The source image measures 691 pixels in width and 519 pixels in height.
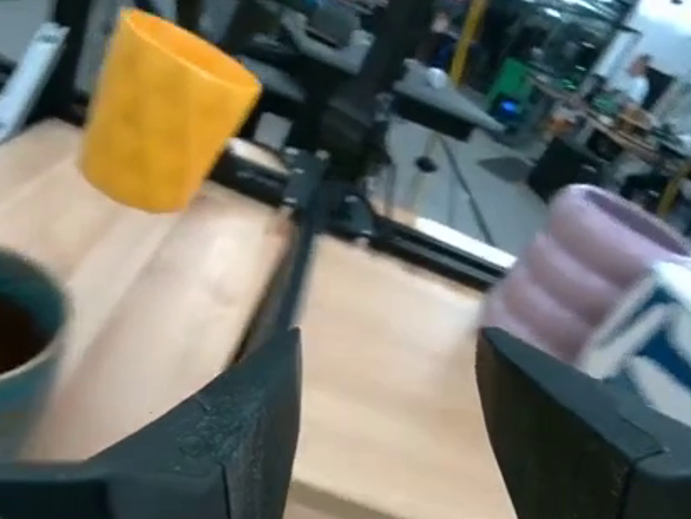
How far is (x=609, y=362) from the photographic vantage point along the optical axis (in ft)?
0.753

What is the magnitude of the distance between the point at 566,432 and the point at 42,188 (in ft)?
1.869

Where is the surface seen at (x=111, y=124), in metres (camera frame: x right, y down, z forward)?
(-0.135, -0.078, 0.311)

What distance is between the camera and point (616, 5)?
4.925 meters

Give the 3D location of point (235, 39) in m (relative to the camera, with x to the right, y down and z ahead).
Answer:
(-0.077, -0.153, 0.376)

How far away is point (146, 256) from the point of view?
0.511 metres

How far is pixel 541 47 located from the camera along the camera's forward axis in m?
5.264

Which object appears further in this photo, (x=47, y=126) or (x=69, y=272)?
(x=47, y=126)

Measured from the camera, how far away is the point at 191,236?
1.871 feet

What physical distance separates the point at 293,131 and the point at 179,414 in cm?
98.4

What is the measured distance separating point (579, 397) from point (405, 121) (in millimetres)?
1063

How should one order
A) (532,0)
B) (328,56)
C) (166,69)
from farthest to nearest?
(532,0), (328,56), (166,69)

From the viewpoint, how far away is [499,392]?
0.094 metres

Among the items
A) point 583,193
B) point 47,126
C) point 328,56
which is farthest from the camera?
point 328,56

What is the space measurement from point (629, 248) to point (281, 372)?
249 mm

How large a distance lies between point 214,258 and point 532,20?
5.536 m

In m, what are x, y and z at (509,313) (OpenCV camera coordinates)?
(0.097, 0.032, 0.323)

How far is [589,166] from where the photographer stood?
458.1 cm

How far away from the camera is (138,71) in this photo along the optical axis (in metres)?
0.289

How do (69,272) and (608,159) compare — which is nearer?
(69,272)

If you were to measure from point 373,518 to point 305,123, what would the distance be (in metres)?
0.869

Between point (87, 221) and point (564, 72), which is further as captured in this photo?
point (564, 72)

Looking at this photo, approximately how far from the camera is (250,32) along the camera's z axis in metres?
0.372
